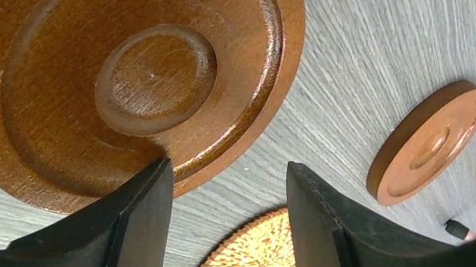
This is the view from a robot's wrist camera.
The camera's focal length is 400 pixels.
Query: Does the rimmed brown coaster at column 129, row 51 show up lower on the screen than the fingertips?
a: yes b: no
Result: b: no
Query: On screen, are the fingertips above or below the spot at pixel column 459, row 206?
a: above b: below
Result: a: above
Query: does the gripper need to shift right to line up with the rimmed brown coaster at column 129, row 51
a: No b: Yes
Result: a: No
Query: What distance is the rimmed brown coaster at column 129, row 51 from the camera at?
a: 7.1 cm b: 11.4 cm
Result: b: 11.4 cm
